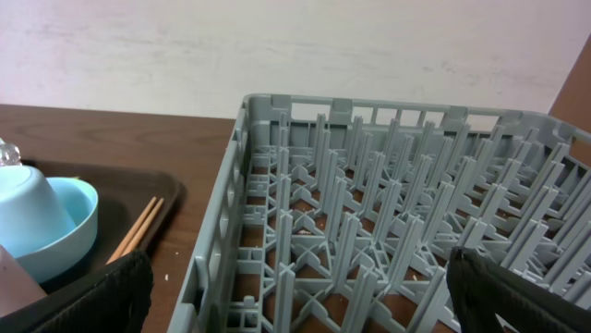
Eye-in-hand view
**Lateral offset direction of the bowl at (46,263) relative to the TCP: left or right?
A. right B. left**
B.

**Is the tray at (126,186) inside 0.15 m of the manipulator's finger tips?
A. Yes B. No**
B.

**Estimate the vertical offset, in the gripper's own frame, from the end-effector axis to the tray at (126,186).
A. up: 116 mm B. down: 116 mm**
B.

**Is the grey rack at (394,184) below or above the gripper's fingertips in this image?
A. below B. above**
B.

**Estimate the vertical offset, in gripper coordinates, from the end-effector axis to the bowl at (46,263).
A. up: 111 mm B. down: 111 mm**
B.

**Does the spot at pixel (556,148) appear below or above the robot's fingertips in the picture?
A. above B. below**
A.

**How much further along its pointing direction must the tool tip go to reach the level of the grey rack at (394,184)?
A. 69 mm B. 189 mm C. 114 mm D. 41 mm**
B.

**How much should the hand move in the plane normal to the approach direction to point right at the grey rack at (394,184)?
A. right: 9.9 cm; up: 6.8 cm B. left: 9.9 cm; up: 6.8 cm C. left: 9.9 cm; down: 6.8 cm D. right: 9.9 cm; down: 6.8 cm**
D.

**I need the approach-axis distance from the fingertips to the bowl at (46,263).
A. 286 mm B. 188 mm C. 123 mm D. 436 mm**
C.

